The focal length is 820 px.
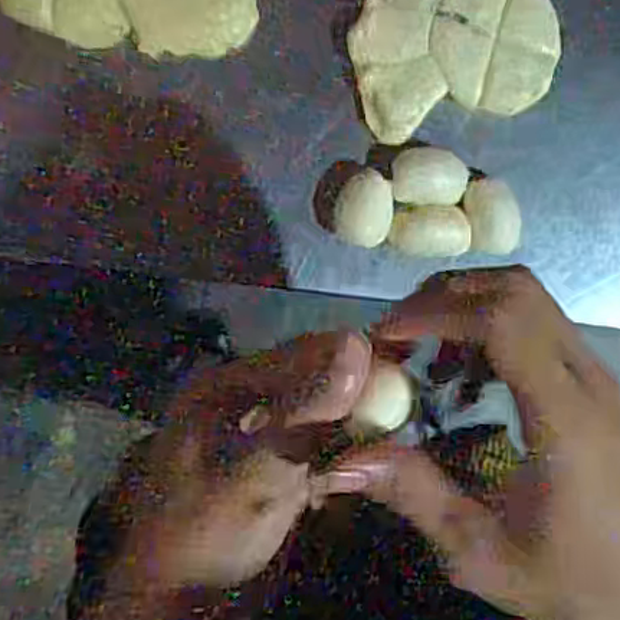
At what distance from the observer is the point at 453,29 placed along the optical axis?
470mm

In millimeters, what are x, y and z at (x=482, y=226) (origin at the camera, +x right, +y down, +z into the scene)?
(104, -50, 480)

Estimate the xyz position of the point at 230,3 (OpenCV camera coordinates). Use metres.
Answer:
(-0.047, -0.183, 0.477)

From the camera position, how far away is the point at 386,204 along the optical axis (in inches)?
18.59

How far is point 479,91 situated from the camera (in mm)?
476

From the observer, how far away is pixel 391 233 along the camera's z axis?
48.1 centimetres

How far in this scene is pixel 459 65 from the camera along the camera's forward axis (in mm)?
473

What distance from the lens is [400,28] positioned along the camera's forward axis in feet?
1.54

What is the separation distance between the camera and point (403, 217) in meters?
0.48

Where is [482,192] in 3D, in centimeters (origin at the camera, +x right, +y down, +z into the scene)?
(10.4, -7.1, 47.7)

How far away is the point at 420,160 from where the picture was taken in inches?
18.74

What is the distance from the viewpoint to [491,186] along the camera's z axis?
0.48 meters
